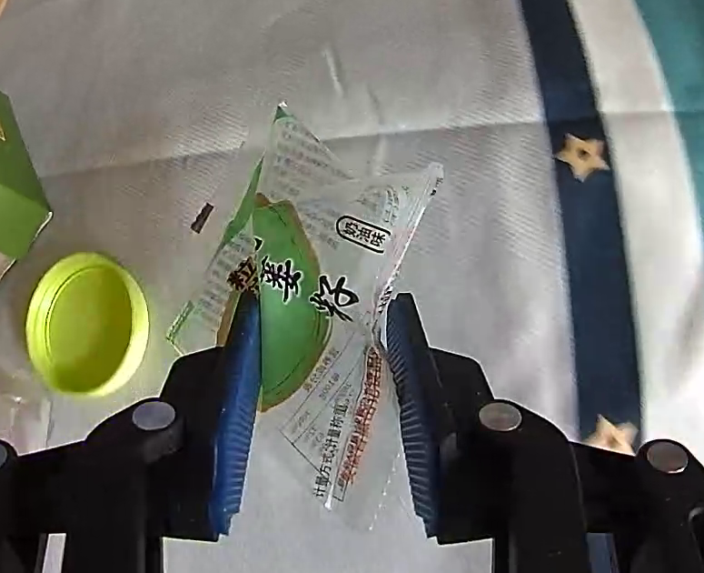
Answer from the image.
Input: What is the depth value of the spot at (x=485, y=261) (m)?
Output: roughly 0.171 meters
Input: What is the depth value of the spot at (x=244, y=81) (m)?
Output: roughly 0.210 meters
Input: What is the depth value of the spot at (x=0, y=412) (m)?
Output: roughly 0.208 meters
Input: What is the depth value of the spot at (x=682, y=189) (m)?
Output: roughly 0.156 meters
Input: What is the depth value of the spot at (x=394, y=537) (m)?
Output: roughly 0.161 meters
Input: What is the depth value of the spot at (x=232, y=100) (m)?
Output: roughly 0.209 meters
